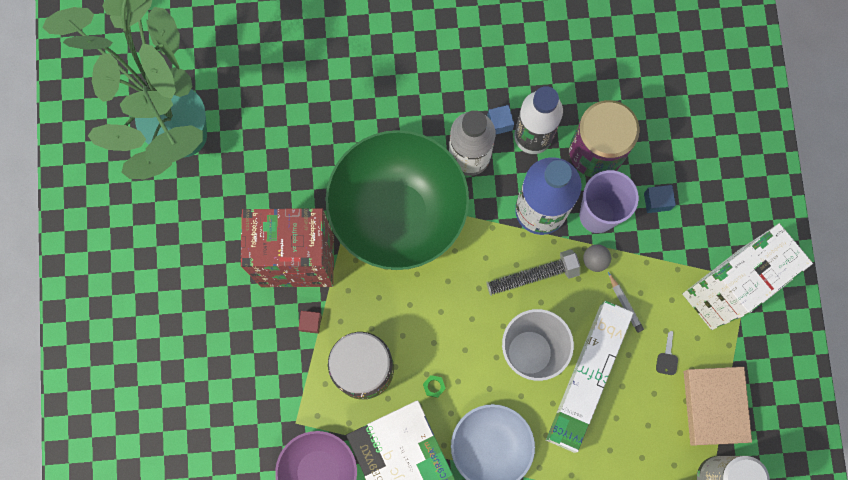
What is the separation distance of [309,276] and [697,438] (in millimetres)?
521

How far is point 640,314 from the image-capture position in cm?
143.4

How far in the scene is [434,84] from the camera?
149.5 cm

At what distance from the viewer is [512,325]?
133.7cm

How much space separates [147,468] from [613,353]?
1.979 ft

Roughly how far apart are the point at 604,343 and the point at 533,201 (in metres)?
0.21

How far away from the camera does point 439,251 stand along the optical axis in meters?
1.40

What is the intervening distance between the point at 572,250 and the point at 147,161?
21.43 inches

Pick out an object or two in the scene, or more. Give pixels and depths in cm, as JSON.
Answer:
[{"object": "jar", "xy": [361, 365], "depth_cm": 132.3}, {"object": "key", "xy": [667, 359], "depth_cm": 142.0}]

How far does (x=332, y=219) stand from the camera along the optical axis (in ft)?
4.58

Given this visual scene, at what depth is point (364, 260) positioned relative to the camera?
1.38 m

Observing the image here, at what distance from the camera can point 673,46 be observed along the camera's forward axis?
1.50 meters

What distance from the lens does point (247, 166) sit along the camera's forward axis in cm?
147.3

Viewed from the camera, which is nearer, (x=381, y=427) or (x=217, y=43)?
(x=381, y=427)

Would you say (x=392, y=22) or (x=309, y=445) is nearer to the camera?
(x=309, y=445)

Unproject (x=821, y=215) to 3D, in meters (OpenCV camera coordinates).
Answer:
(0.834, -0.051, 2.325)

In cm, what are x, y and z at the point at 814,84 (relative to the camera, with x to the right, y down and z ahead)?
(83.9, -33.4, 238.0)
